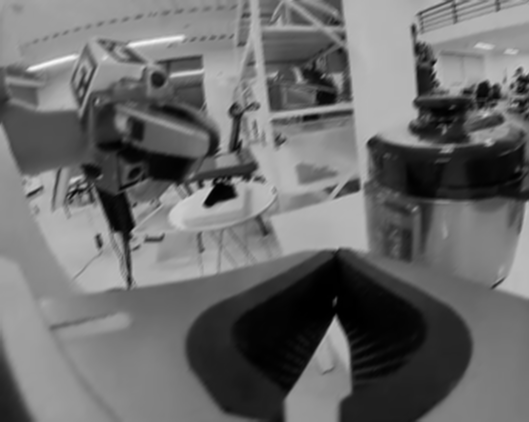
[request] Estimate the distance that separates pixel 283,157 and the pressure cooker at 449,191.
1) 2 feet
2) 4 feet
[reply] 2
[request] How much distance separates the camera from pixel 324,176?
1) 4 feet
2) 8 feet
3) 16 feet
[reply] 1
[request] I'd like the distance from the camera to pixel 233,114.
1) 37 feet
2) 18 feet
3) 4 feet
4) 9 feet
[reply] 4
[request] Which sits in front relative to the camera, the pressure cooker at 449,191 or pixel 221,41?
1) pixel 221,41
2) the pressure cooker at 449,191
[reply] 2
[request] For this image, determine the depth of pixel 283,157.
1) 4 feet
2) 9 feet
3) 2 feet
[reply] 1
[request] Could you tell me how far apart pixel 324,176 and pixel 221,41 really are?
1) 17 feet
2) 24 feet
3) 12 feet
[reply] 1
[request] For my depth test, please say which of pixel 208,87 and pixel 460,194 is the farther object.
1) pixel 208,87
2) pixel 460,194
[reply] 1
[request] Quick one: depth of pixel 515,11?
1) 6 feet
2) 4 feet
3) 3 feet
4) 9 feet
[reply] 1
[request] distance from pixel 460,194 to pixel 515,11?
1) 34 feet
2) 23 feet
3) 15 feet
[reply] 2
